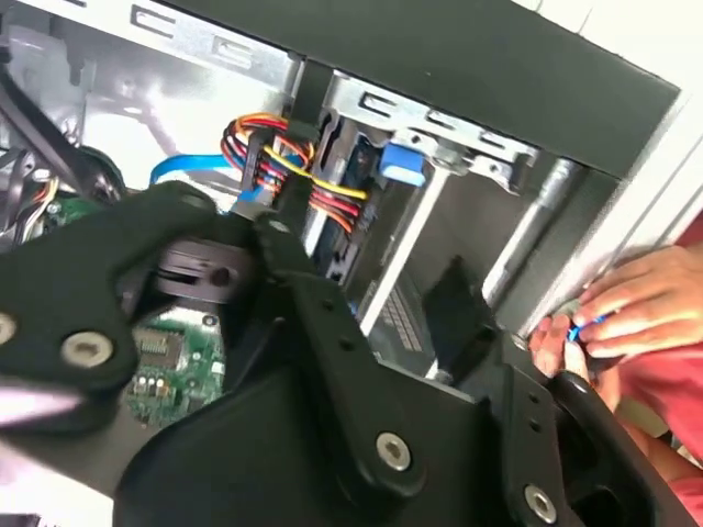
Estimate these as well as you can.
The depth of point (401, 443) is 0.065 m.
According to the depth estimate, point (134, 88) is 0.276 m from the camera.
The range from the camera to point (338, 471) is 0.062 m.
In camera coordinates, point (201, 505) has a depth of 0.053 m.
